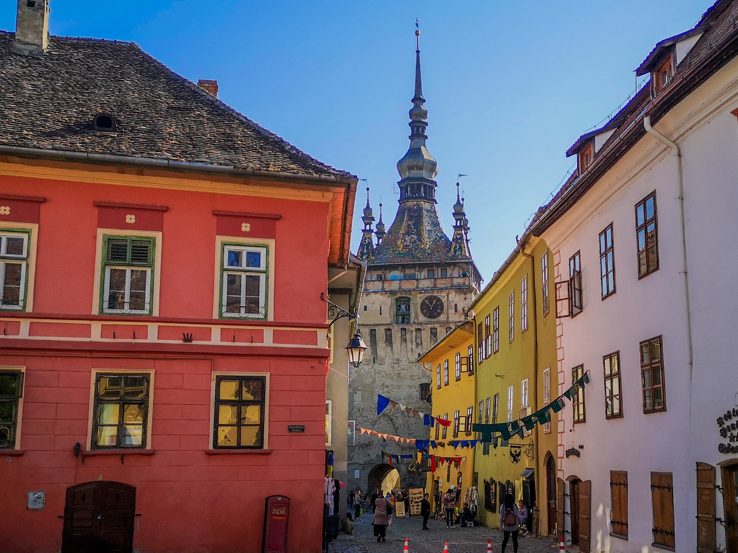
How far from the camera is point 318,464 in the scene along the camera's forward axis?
57.8 ft

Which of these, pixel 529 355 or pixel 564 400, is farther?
pixel 529 355

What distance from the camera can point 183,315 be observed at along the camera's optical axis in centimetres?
1753

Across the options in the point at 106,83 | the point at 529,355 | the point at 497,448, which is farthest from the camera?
the point at 497,448

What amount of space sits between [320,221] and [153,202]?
11.2 feet

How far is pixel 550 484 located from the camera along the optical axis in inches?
990

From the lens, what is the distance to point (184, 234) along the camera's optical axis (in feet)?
58.7

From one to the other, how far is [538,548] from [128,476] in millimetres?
10904

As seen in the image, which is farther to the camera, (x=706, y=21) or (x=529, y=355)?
(x=529, y=355)

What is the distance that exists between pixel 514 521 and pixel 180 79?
12991 mm

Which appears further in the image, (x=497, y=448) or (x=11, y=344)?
(x=497, y=448)

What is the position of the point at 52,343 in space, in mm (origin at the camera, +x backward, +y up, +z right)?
(-16792, -1259, -5975)

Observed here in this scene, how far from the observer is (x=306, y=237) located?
18499mm

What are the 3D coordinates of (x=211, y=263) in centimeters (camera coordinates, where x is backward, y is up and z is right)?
(-1790, 27, -316)

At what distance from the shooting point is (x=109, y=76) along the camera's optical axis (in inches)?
826

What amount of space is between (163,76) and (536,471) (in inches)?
596

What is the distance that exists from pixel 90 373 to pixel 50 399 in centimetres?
85

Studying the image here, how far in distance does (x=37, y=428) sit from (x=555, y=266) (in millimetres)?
14046

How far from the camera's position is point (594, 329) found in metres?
20.6

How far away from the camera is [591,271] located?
21.0 m

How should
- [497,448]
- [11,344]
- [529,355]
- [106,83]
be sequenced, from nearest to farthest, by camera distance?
[11,344] → [106,83] → [529,355] → [497,448]

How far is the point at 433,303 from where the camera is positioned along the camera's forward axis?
70.7 m

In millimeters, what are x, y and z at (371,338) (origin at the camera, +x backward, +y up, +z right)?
(-69374, -4826, 185)
